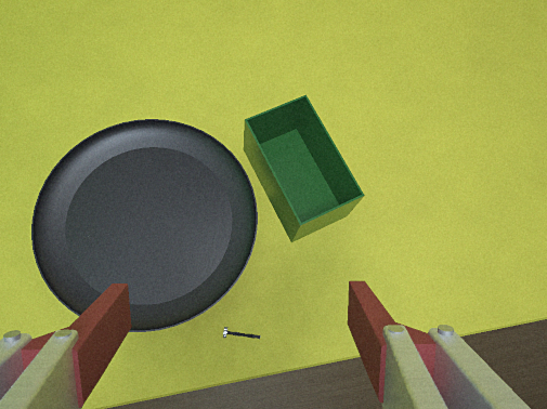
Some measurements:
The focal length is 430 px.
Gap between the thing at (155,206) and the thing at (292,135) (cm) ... 1.1
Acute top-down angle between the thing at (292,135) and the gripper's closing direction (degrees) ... 64
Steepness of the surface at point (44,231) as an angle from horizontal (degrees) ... 28
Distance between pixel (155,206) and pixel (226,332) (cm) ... 13.5
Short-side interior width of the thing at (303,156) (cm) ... 5.8
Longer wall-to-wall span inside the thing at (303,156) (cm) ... 10.2
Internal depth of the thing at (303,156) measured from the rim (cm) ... 6.0
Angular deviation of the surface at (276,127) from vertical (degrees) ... 0
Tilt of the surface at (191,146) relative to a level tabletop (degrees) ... 18
